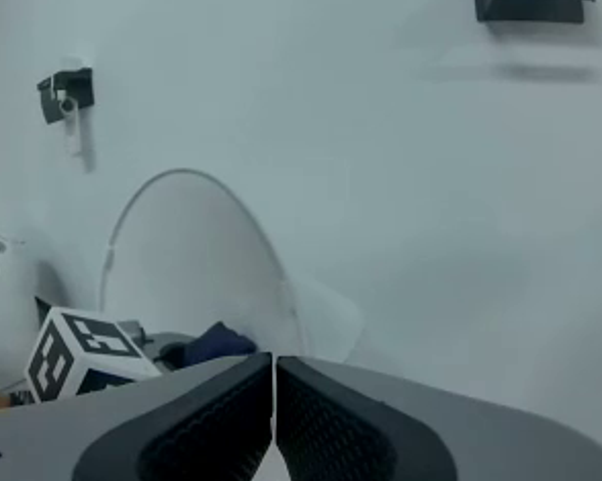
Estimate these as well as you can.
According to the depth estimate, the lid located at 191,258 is 360 millimeters from the camera.
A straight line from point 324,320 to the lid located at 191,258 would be 179 millimeters long.
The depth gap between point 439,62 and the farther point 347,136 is 101 millimeters.
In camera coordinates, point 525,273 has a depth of 472 millimeters.
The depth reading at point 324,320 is 381 millimeters.
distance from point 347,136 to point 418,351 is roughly 446 millimeters
